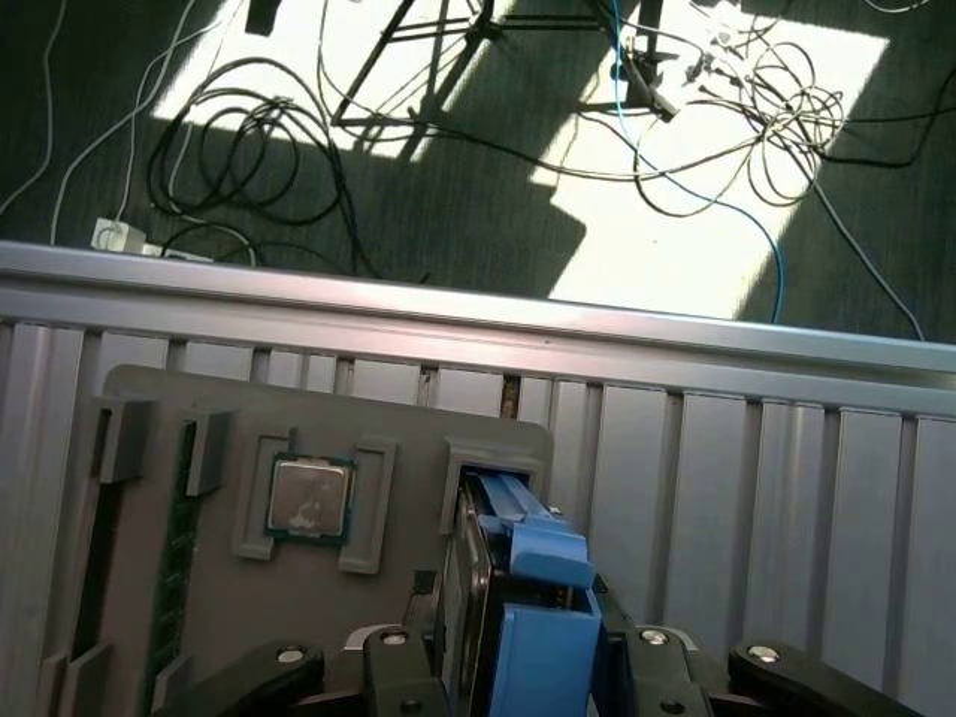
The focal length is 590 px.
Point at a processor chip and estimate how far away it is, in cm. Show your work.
Position in the image: (309, 496)
Edges: (304, 539), (314, 457)
Apparent size = √((314 − 304)² + (539 − 457)²) = 83 px
Actual size ≈ 3.6 cm
Distance = focal length × actual size / apparent size = 590 × 3.6 / 83 = 25.6 cm
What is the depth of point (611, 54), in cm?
116.1
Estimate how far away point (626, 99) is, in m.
1.16
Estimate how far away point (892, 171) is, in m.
1.17
